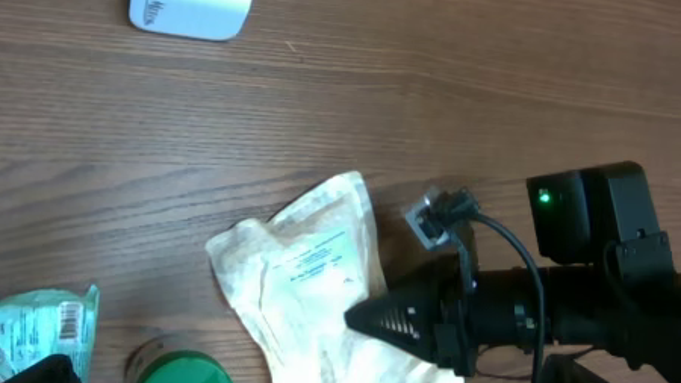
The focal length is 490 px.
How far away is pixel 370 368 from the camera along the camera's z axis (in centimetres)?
42.5

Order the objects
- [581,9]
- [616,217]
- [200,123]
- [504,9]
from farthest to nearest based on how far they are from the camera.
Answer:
[581,9], [504,9], [200,123], [616,217]

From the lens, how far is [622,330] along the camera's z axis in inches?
12.63

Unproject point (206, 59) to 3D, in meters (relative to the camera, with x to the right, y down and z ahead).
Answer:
(-0.114, -0.111, 0.411)

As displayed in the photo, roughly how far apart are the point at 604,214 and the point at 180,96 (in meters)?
0.321

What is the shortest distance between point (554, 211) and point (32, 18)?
0.406 meters

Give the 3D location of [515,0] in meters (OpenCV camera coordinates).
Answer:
(0.194, -0.214, 0.582)

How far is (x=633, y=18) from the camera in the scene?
0.673 meters

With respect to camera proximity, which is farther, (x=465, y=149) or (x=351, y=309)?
(x=465, y=149)

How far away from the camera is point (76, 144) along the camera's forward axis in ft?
1.168

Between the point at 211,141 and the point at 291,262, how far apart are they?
121mm

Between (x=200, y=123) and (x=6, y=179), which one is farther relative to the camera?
(x=200, y=123)

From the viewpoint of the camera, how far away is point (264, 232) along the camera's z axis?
401 millimetres

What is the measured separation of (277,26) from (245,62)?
0.048 meters

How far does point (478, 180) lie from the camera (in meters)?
0.529

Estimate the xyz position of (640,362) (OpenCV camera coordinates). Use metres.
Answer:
(0.181, 0.104, 0.314)

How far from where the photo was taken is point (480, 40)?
55.2cm

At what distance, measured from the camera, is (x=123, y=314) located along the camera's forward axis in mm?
357

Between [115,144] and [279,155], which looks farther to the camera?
[279,155]

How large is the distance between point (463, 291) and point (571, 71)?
369 mm

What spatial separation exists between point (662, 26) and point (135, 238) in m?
0.712

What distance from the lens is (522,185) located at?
1.821ft

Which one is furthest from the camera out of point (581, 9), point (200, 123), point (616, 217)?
point (581, 9)
